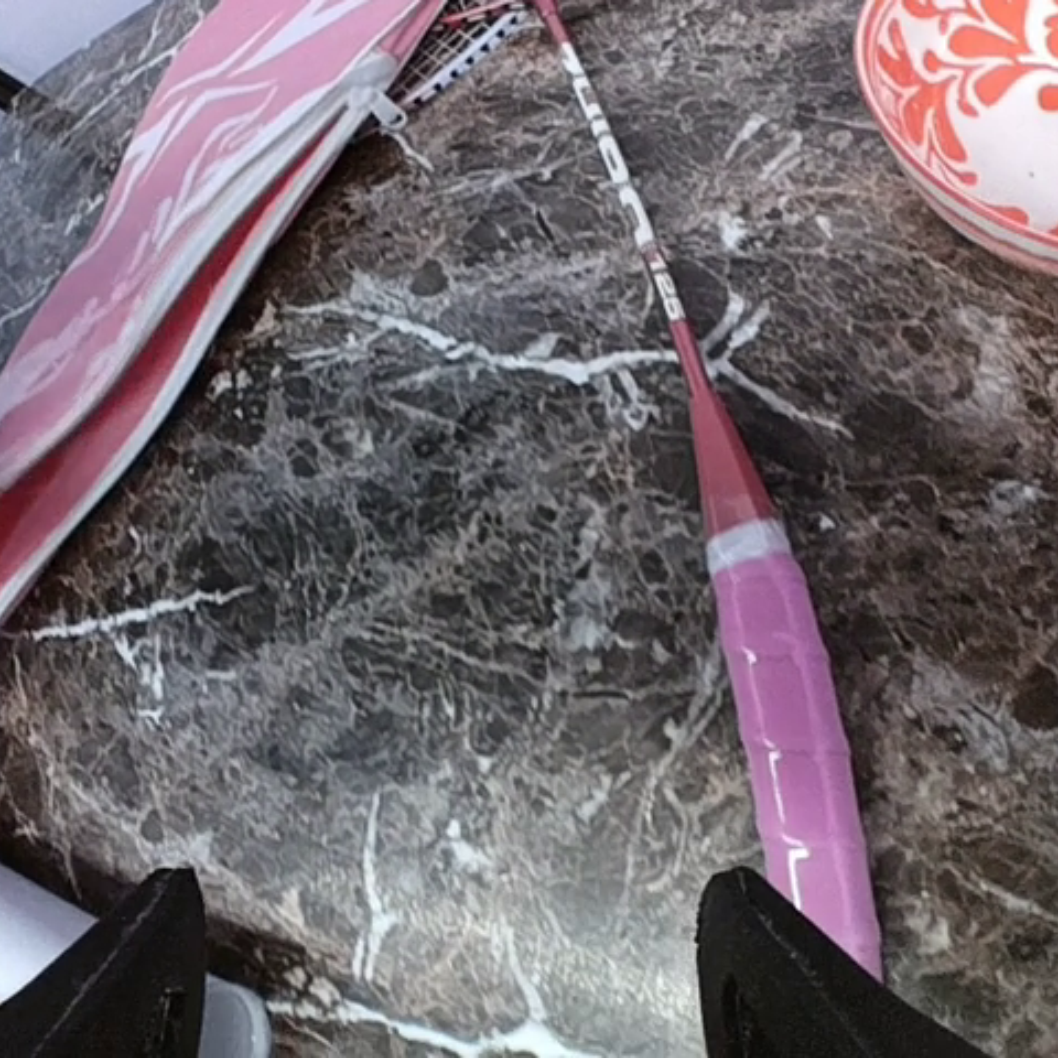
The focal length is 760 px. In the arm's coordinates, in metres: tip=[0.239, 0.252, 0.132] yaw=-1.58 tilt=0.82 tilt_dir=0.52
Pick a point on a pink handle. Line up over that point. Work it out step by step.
Pink handle: pixel (781, 673)
Where the gripper would land: (661, 804)
Offset right in the image ≈ 0.037 m
Offset up in the image ≈ 0.034 m
Image right, in the arm's axes = (cos(yaw), sin(yaw)) = (cos(-1.58), sin(-1.58)) = (-0.009, -1.000)
Image up, in the arm's axes = (-sin(yaw), cos(yaw)) = (1.000, -0.009)
Move = offset right × image right + offset up × image up = 0.037 × (-0.009, -1.000) + 0.034 × (1.000, -0.009) = (0.034, -0.037) m
New position = tip + move = (0.239, 0.252) + (0.034, -0.037) = (0.273, 0.215) m
Length of the move = √(0.034² + (-0.037)²) = 0.050 m
Lined up already (within 0.02 m)? 0.050 ≥ 0.02, so no
